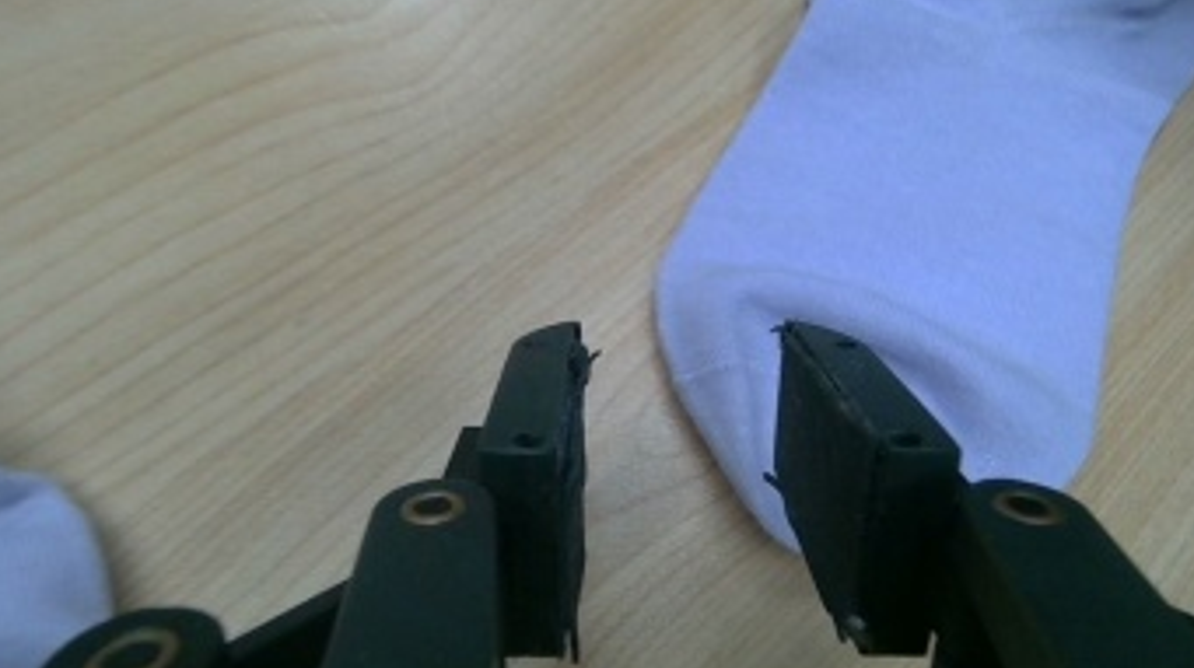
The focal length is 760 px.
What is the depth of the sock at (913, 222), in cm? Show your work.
Actual size: about 8.2 cm
Opposite edges: (721, 164), (1110, 282)
Apparent size = sqrt((1110 - 721)^2 + (282 - 164)^2) = 407 px
Depth = focal length * actual size / apparent size = 760 * 8.2 / 407 = 15.3 cm
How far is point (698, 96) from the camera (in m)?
0.171
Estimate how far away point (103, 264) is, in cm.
14.2
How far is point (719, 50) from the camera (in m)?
0.178
